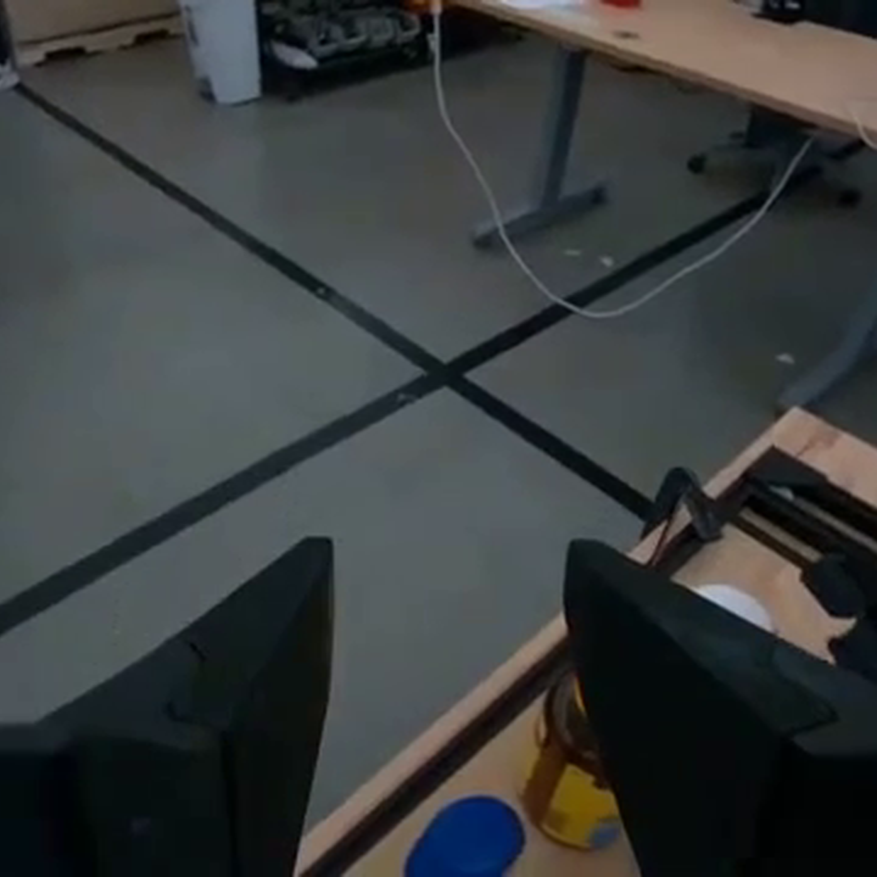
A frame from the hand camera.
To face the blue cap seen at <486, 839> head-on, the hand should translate 3.7 cm to the right and 26.4 cm down.
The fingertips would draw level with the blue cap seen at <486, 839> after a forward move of 20.6 cm.
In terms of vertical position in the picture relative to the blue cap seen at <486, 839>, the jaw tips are further up.
